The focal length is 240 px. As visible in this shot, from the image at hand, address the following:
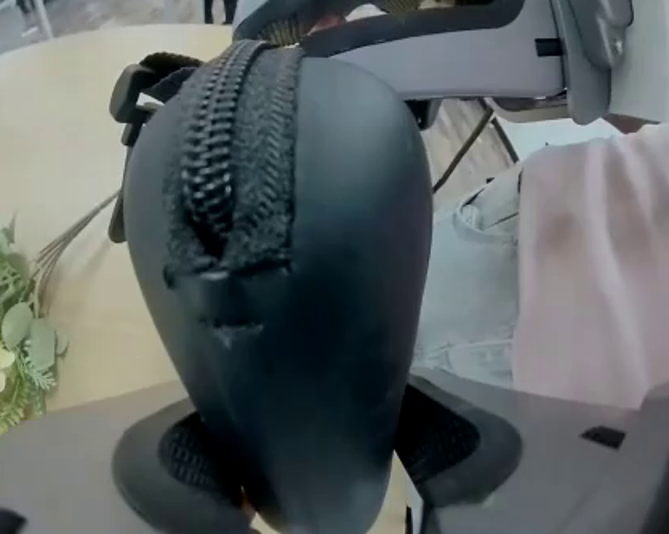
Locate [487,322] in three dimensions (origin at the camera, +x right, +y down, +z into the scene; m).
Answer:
(0.122, 0.045, 0.177)

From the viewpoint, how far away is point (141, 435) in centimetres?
4.6

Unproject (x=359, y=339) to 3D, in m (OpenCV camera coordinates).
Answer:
(0.006, 0.017, 0.056)

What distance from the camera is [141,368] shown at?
0.154 m

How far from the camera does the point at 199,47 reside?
11.12 inches

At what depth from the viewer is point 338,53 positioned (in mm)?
48

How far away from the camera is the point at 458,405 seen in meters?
0.070

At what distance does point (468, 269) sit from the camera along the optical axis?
200mm

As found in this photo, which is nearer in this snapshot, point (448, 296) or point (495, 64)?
point (495, 64)

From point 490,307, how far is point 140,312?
284 mm

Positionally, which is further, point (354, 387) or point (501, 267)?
point (501, 267)

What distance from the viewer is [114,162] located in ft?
0.623

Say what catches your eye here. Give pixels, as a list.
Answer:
- glasses case (282, 245)

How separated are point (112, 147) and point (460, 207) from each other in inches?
14.99

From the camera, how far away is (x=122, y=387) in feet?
0.470

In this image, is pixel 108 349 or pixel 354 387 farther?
pixel 108 349

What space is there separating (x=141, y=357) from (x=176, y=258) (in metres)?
0.183

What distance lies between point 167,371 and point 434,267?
0.258 meters
